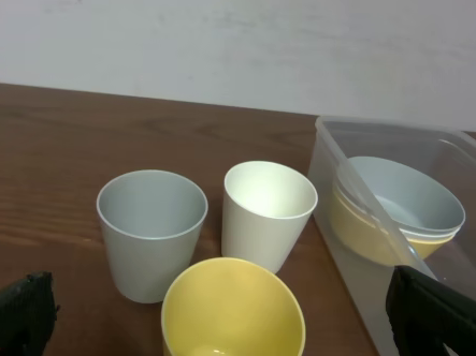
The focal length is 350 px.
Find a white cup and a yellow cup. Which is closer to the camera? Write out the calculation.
White cup: pixel (270, 193), depth ≈ 32.1 cm
Yellow cup: pixel (231, 313), depth ≈ 22.6 cm
Comparison: 22.6 < 32.1
Closer: yellow cup
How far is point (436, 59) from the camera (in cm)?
57.5
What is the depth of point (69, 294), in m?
0.272
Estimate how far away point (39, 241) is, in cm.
31.0
